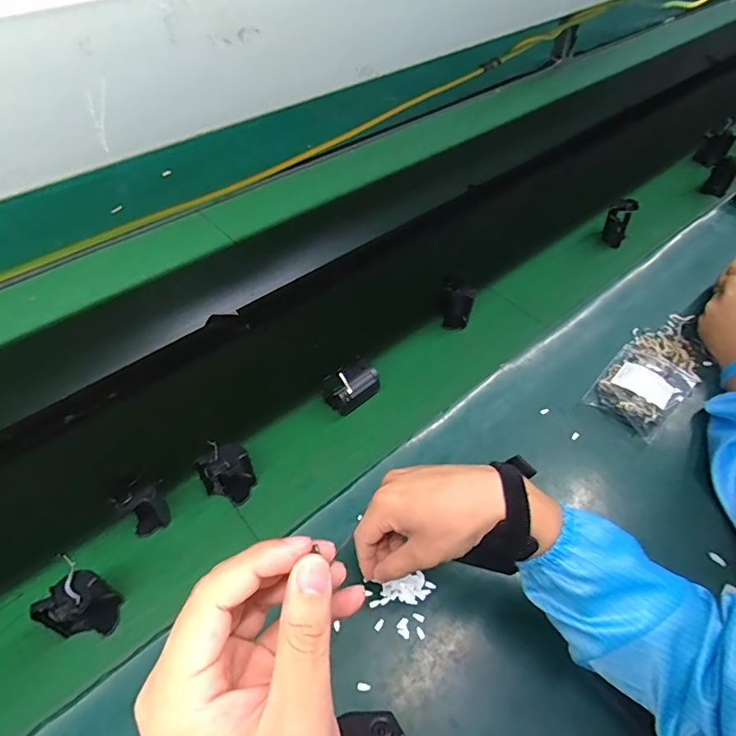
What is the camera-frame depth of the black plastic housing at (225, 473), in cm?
52.8
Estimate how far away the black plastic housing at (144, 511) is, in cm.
50.2
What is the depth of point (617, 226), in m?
0.820
